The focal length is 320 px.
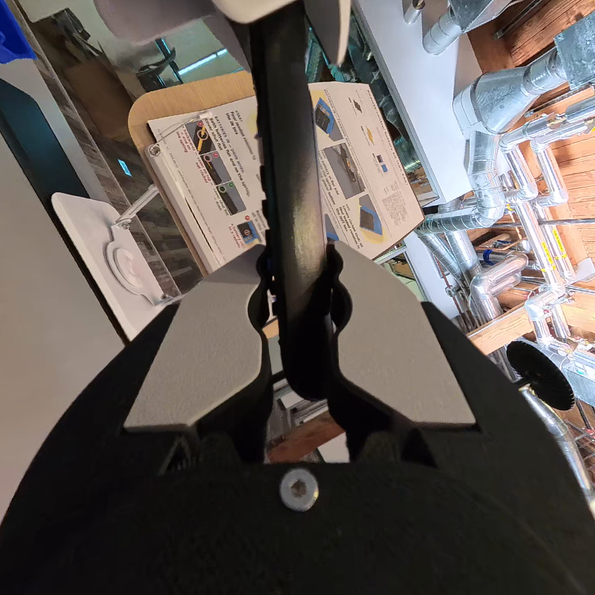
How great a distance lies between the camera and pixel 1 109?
364mm

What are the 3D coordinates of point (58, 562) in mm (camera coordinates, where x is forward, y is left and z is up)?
(48, 32, -35)

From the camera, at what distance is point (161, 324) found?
0.294 ft

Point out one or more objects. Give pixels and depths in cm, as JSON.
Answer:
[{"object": "black remote", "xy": [293, 212], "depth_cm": 10.5}]

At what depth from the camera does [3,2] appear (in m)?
0.254

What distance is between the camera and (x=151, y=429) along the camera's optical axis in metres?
0.066

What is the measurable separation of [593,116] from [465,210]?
1103 mm

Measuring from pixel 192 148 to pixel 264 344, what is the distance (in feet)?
1.259

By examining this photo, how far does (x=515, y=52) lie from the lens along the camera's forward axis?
2465 mm

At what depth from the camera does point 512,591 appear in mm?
44

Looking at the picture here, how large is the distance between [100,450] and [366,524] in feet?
0.158

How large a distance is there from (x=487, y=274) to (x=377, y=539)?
3587 mm

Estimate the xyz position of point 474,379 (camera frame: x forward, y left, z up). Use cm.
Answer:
(7.4, -4.0, -1.8)

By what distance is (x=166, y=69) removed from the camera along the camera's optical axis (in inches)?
163.80

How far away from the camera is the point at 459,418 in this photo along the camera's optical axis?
0.218ft
